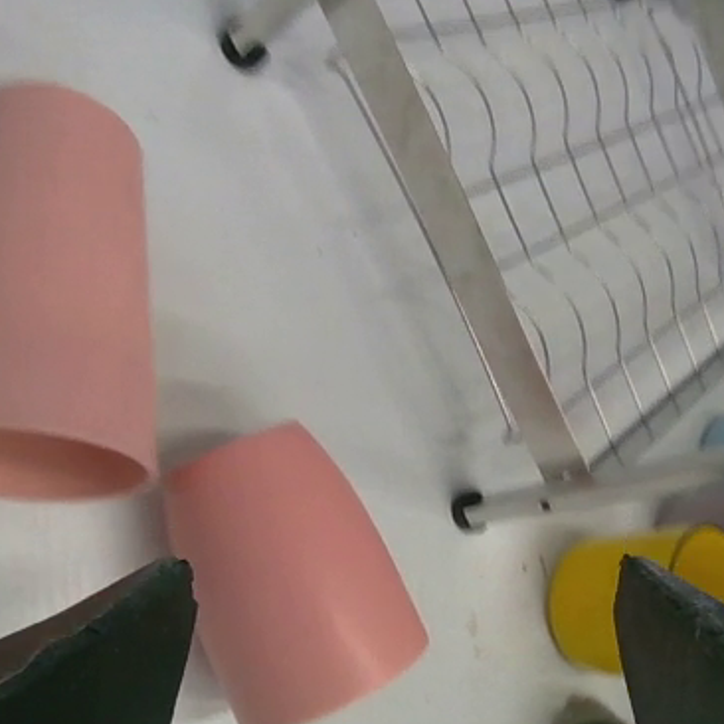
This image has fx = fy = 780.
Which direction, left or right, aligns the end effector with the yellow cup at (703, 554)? To grasp the yellow cup at (703, 554), the jaws have to slide right.
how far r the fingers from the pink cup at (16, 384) The straight-line distance between the gripper tips and the pink cup at (16, 384) is 137 mm.
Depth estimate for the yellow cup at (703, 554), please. From the lens, the yellow cup at (703, 554) is about 444 mm away.
